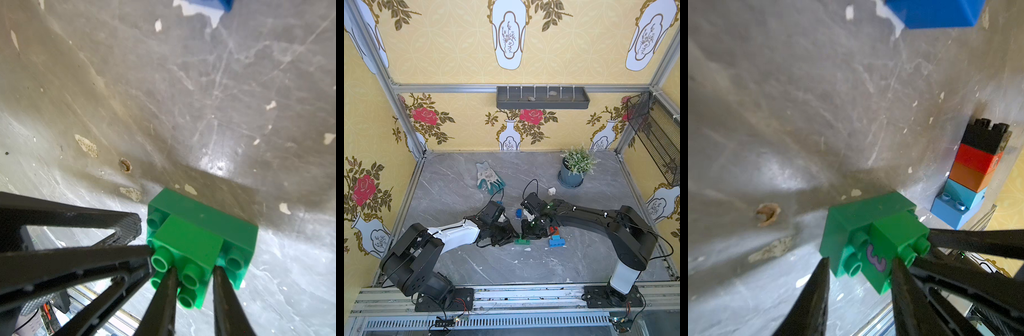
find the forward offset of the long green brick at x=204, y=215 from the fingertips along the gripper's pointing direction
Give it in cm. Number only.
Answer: 1.7
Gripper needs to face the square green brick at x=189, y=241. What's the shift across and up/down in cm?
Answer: left 0.1 and up 1.9
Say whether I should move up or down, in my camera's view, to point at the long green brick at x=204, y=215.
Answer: up
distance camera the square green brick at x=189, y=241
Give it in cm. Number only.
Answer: 9.0
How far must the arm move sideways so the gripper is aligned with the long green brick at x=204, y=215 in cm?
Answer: right 0.6
